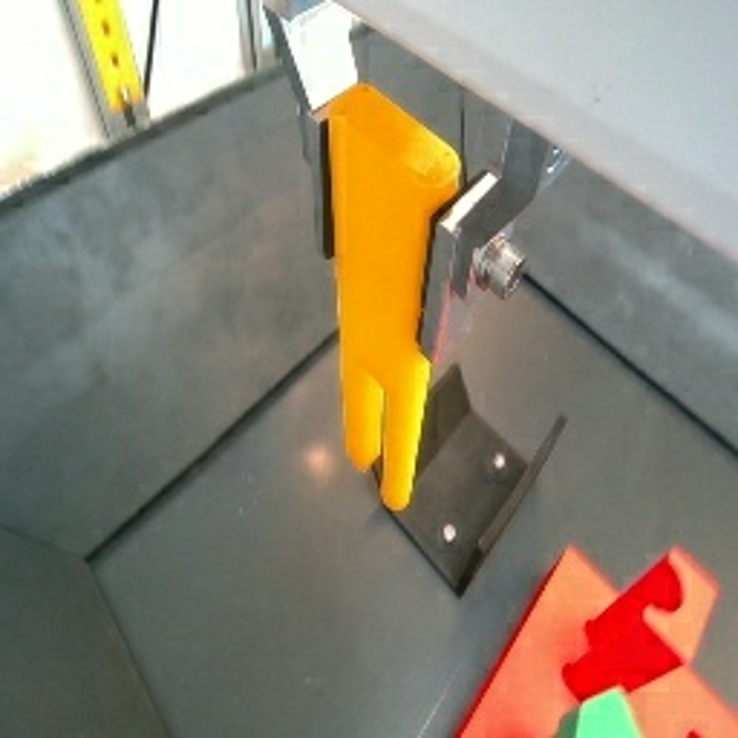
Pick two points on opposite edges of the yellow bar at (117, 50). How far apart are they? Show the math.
Real size ≈ 2.8 cm
Opposite edges: (97, 57), (130, 47)
Size in the image = √((130 − 97)² + (57 − 47)²) = 34 px
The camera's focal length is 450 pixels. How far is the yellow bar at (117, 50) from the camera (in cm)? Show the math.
Depth = focal length × real size ÷ size in the image = 450 × 2.8 ÷ 34 = 37.1 cm
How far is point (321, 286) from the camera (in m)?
0.475
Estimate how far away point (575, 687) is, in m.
0.287
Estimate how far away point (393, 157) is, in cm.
11.1
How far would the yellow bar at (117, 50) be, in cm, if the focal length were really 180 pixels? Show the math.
Depth = focal length × real size ÷ size in the image = 180 × 2.8 ÷ 34 = 14.8 cm
